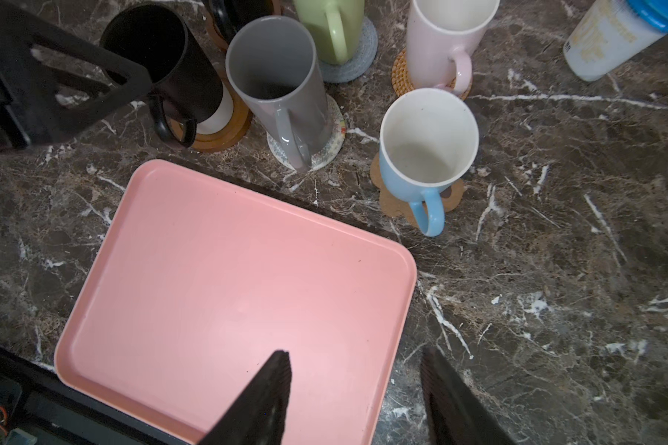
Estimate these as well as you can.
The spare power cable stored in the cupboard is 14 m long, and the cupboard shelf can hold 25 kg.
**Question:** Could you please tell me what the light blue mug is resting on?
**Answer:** A brown coaster.

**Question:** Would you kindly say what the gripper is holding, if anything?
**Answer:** Nothing, it appears empty.

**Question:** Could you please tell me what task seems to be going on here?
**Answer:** The robot seems to be getting ready to move mugs to or from a tray.

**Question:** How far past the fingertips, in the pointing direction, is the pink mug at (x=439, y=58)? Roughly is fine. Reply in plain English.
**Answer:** Approximately 24 cm.

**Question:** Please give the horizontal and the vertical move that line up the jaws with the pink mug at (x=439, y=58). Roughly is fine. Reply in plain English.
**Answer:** It needs 8 cm to the right and 11 cm up.

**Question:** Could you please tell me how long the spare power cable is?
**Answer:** 14 m

